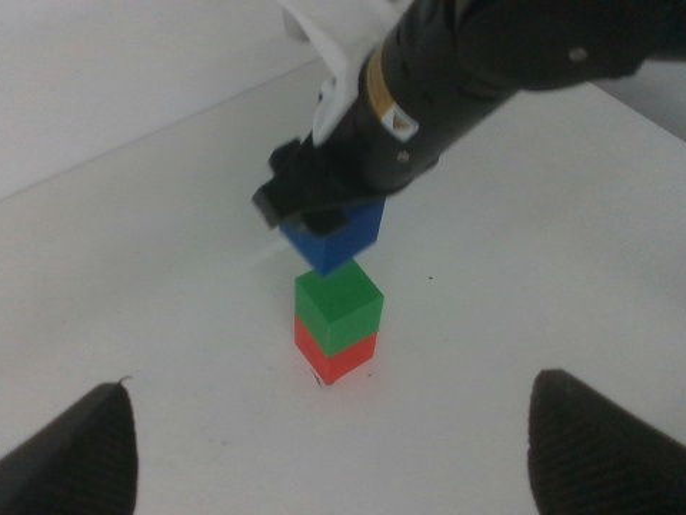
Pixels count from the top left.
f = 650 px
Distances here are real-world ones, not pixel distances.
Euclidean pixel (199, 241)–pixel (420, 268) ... 0.220 metres
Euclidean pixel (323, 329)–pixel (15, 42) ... 0.378 metres
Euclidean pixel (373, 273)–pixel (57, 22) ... 0.369 metres
